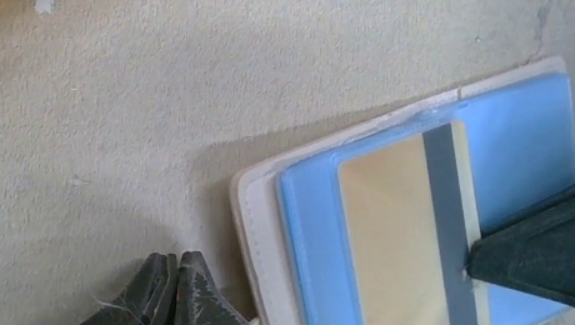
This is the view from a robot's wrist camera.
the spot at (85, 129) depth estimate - 13.5 cm
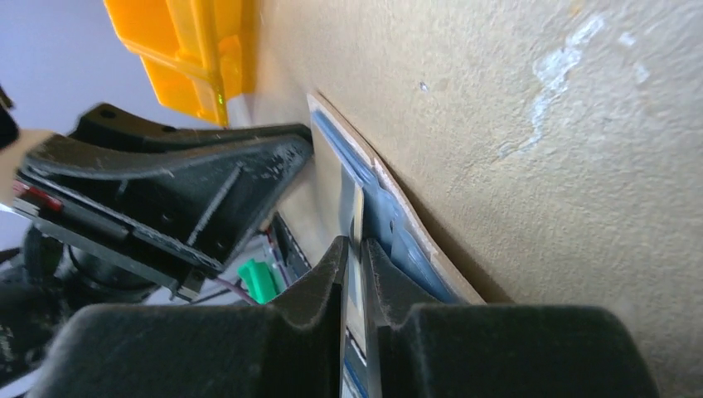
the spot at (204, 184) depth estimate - 17.6 cm
